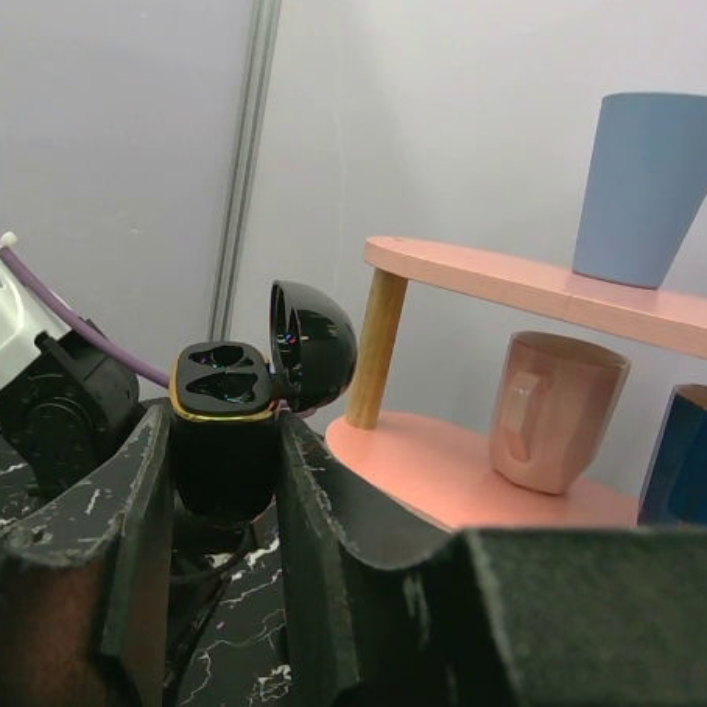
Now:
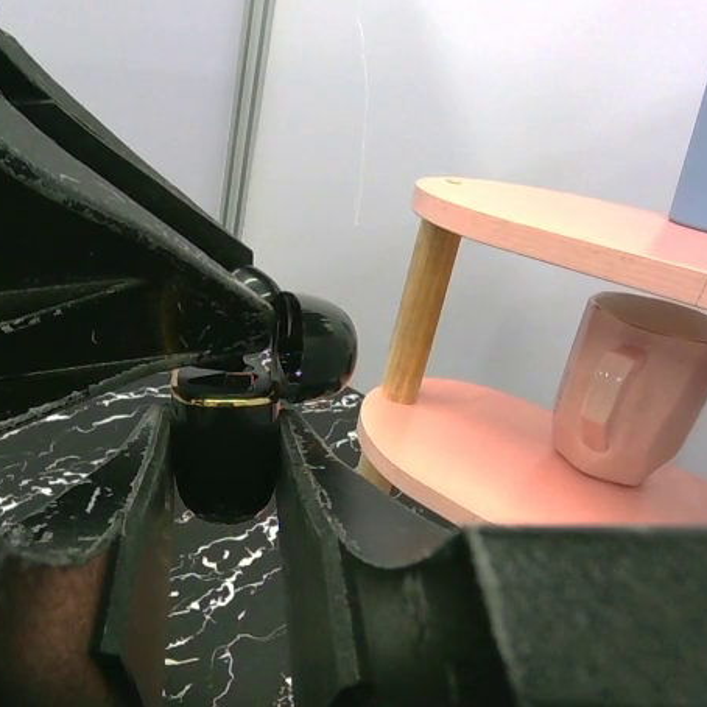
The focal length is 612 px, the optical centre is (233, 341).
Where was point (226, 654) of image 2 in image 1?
[204, 656]
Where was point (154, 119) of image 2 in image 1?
[158, 198]
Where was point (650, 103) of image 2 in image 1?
[573, 189]
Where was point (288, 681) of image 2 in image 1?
[263, 680]
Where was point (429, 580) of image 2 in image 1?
on the gripper
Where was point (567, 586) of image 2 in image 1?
on the gripper
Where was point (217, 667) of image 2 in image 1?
[195, 667]
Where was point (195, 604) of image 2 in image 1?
hidden
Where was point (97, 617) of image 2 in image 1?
on the gripper
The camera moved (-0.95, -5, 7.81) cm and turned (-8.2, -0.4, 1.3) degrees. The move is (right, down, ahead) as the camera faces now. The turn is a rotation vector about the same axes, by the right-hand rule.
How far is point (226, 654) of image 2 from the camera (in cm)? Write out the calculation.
Match in image 1: (204, 656)
Lens distortion: small
Corrected for the turn = (204, 656) rotated by (8.2, 0.4, -1.3) degrees = (216, 553)
Shift in y = 553 - 654 = -101 px
Pixels from centre = 553 - 341 = 212 px
Depth = (focal length × move down - pixels from centre × move ahead) / shift = (612 × (-5) - 212 × 7.81) / (-101) = (-3060 - 1655.72) / (-101) = -4715.72 / (-101) = 46.7 cm
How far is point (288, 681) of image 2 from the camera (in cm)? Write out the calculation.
Match in image 1: (263, 680)
Lens distortion: small
Corrected for the turn = (263, 680) rotated by (8.2, 0.4, -1.3) degrees = (271, 573)
Shift in y = 573 - 681 = -108 px
Pixels from centre = 573 - 341 = 232 px
Depth = (focal length × move down - pixels from centre × move ahead) / shift = (612 × (-5) - 232 × 7.81) / (-108) = (-3060 - 1811.92) / (-108) = -4871.92 / (-108) = 45.1 cm
